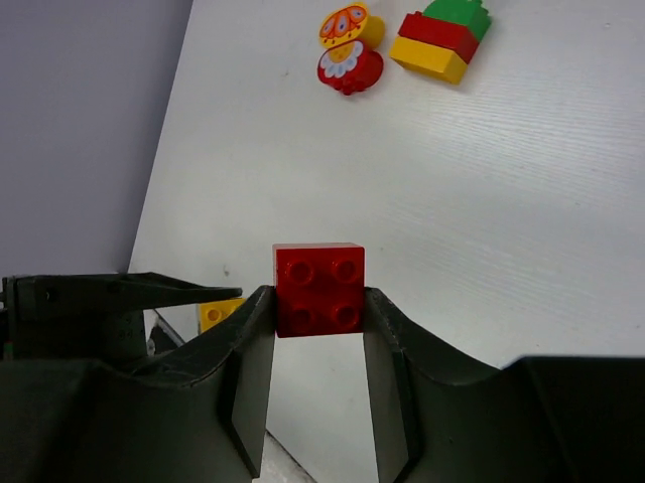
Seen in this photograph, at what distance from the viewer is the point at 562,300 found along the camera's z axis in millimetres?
286

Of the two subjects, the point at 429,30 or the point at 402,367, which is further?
the point at 429,30

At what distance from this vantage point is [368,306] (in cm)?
12.7

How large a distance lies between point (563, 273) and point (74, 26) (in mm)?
725

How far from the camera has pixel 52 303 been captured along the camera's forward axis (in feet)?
0.665

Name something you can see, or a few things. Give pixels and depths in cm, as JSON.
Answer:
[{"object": "red brick", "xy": [319, 287], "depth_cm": 13.9}]

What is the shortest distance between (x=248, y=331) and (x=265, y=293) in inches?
1.41

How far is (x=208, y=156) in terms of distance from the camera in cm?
59.9

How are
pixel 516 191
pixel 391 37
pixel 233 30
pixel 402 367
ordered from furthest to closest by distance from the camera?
pixel 233 30, pixel 391 37, pixel 516 191, pixel 402 367

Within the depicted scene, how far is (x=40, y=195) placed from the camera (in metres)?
0.648

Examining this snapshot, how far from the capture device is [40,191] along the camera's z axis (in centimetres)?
64.6

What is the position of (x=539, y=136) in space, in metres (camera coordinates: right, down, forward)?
(0.170, -0.080, 0.303)

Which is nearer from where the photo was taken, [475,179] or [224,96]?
[475,179]

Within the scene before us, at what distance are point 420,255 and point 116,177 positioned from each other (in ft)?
1.964

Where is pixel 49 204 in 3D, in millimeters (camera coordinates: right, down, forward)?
(-453, -60, 662)

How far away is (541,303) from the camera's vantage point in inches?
11.61

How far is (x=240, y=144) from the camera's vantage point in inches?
21.59

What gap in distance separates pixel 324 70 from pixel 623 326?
1.123 ft
